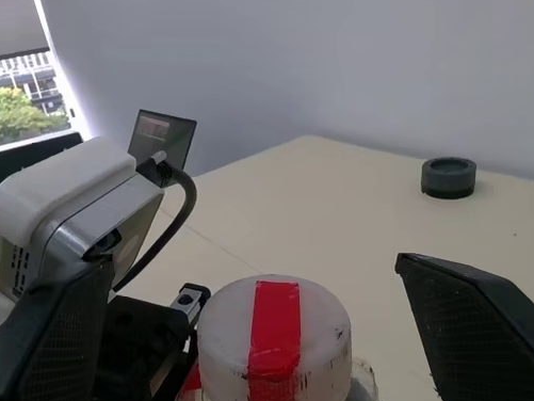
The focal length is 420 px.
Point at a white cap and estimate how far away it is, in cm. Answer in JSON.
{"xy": [275, 355], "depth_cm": 8.9}
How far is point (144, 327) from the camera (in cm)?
13.5
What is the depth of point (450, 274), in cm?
8.2
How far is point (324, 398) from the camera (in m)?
0.097
